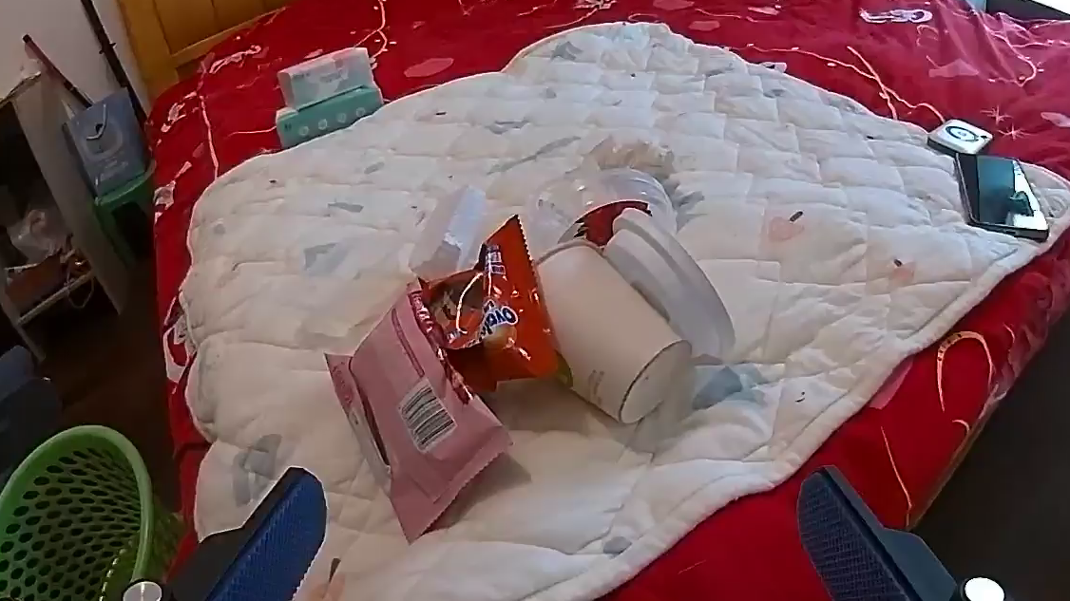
[INFO] required jaw opening for the white paper cup at (618, 346): 5.0 centimeters.
[INFO] est. length of the white paper cup at (618, 346): 9.2 centimeters.
[INFO] the green basket at (80, 526) distance to camera: 47.3 centimeters.
[INFO] larger camera distance the phone at (993, 183) or the white paper cup at (618, 346): The phone.
